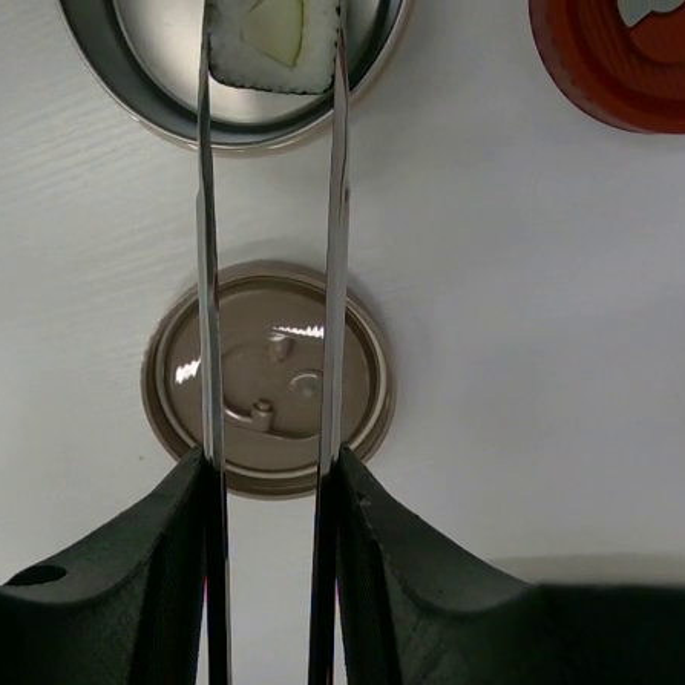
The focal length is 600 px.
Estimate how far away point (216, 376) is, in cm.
27.9
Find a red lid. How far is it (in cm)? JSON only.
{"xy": [645, 65], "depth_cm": 21.3}
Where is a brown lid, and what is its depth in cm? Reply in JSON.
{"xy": [272, 302], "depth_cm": 26.5}
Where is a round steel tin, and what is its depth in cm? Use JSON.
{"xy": [141, 45], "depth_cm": 22.6}
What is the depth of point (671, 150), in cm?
23.7
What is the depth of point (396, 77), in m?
0.23
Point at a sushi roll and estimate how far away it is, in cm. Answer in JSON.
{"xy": [267, 45], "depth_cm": 18.0}
